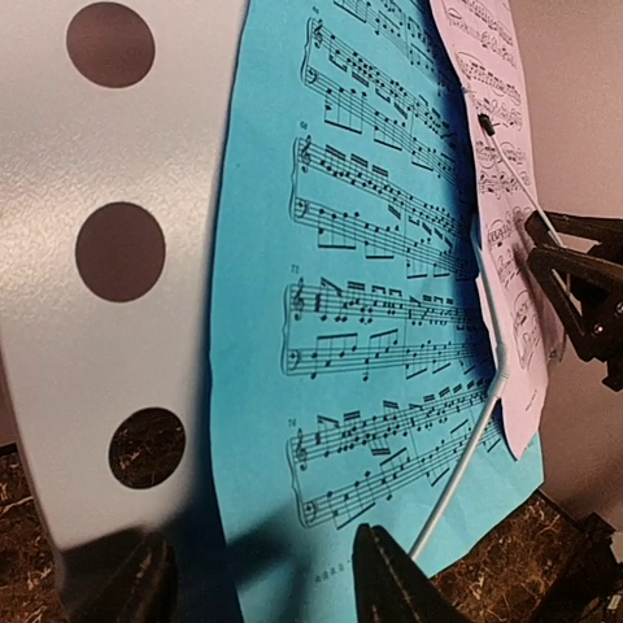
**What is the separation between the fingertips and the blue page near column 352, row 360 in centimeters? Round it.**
About 7 centimetres.

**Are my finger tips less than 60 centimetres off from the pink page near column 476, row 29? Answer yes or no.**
Yes.

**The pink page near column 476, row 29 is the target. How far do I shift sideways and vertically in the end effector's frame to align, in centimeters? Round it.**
Right 14 centimetres, up 16 centimetres.

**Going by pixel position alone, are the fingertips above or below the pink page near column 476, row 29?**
Below.

